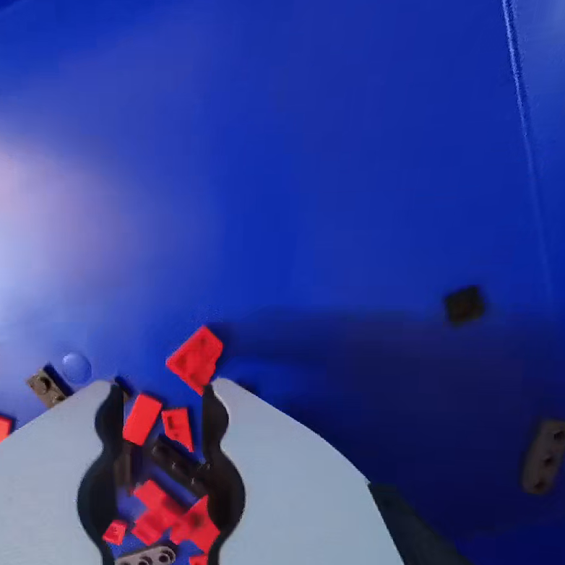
camera to the blue bin at (291, 35) distance pls
A. 161 millimeters
B. 538 millimeters
C. 294 millimeters
D. 984 millimeters
Answer: A. 161 millimeters
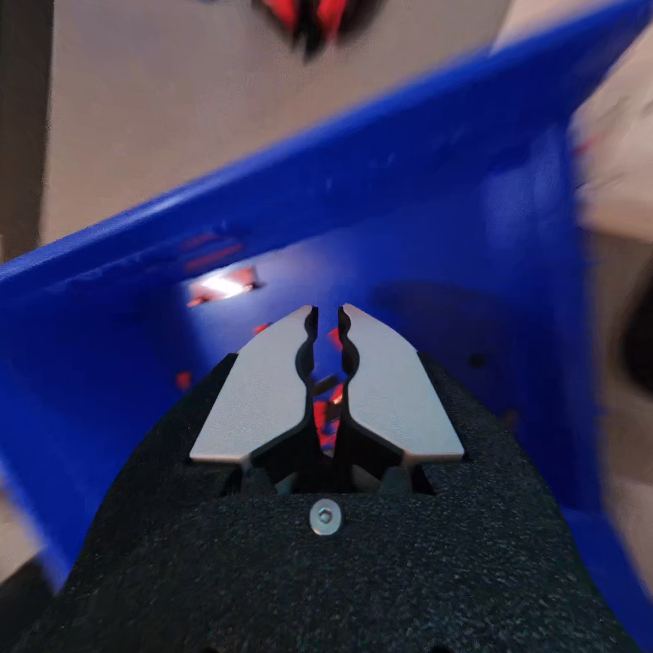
camera to pixel (305, 597) distance pls
A. 21 millimeters
B. 41 millimeters
Answer: B. 41 millimeters
